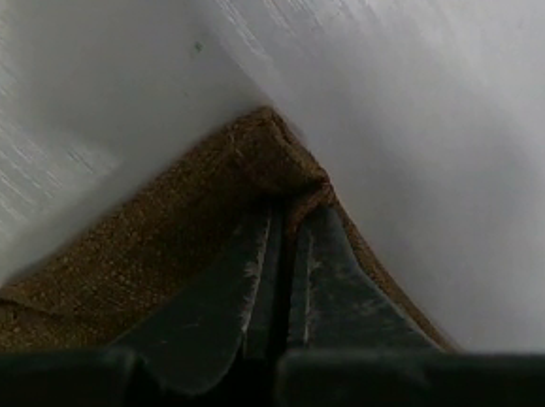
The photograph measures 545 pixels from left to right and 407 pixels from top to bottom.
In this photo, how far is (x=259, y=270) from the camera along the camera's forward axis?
4.22 inches

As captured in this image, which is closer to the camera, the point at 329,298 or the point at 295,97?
the point at 329,298

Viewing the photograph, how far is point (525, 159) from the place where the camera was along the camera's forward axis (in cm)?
16.1

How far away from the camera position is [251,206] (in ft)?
0.47

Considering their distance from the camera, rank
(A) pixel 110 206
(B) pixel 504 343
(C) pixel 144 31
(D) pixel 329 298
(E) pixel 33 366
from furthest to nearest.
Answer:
(B) pixel 504 343 → (A) pixel 110 206 → (C) pixel 144 31 → (D) pixel 329 298 → (E) pixel 33 366

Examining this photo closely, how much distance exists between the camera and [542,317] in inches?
7.98

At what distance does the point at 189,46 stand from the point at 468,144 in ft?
0.21

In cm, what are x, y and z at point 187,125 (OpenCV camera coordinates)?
(-1.5, -1.5, 13.7)

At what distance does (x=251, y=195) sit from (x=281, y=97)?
0.02 metres

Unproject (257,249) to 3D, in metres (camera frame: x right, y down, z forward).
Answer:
(-0.002, 0.007, 0.117)

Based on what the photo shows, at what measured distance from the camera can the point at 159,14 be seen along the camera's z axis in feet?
0.40

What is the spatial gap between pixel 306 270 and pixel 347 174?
0.05 m

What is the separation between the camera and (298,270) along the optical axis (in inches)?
4.19

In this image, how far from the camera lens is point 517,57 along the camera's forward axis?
0.467ft

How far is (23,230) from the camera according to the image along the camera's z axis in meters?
0.14

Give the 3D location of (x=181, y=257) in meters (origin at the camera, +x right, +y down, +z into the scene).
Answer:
(-0.019, 0.011, 0.158)

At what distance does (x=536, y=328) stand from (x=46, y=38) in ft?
0.50

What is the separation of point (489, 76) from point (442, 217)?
1.48 inches

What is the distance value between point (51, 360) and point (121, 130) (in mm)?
102

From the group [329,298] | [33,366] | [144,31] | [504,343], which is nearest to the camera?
[33,366]

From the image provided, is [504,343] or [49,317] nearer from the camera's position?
[49,317]

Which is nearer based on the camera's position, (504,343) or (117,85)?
(117,85)

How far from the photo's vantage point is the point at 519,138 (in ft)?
0.51
